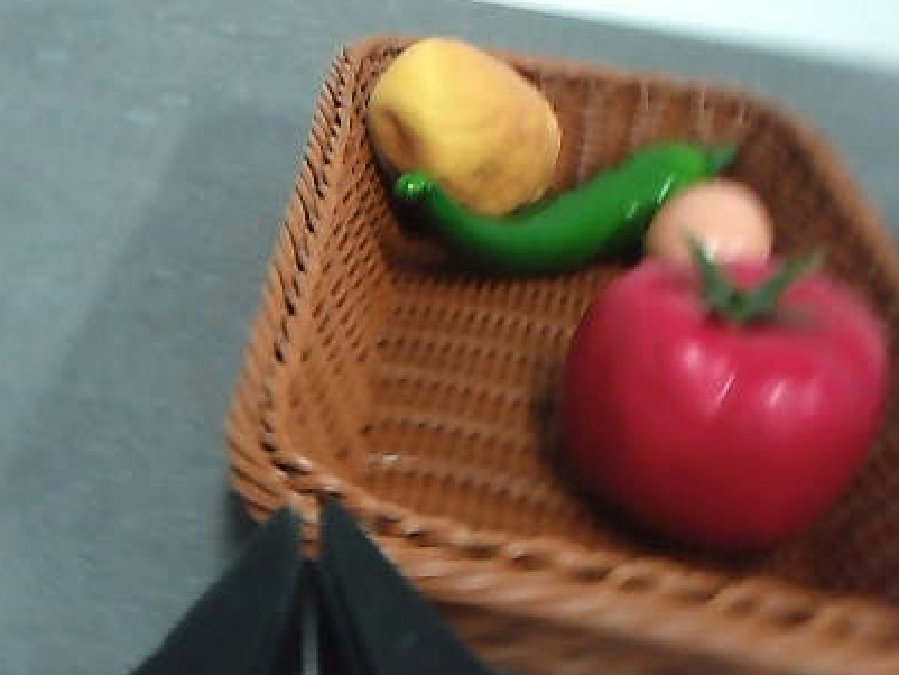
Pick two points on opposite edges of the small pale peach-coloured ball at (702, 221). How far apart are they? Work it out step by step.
Real span ~ 4.2 cm
Edges: (652, 223), (771, 219)
Span in the image = sqrt((771 - 652)**2 + (223 - 219)**2) = 119 px
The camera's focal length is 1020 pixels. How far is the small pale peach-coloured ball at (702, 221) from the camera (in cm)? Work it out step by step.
Depth = focal length * real span / span in the image = 1020 * 4.2 / 119 = 36.0 cm
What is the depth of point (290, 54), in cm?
57.9
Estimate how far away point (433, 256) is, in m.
0.382
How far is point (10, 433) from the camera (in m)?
0.294
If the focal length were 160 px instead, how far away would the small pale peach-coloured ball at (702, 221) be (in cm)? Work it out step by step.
Depth = focal length * real span / span in the image = 160 * 4.2 / 119 = 5.6 cm
